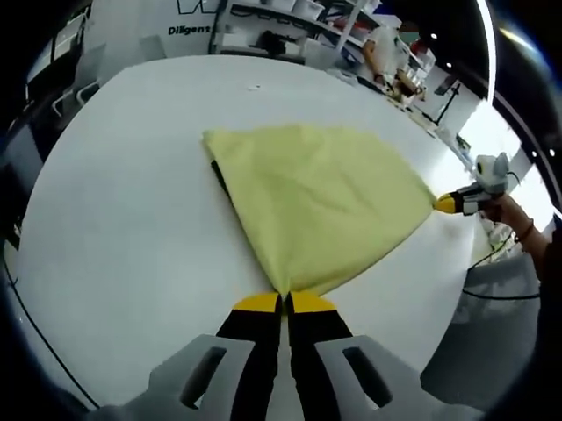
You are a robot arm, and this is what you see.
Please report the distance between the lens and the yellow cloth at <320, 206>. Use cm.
18.2 cm.

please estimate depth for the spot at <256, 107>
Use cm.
30.0 cm.

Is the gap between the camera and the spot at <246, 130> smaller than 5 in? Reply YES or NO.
NO.

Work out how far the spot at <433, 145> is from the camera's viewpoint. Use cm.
74.3 cm.

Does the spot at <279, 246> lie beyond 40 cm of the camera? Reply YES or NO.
NO.

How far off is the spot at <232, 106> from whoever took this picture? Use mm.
281 mm.

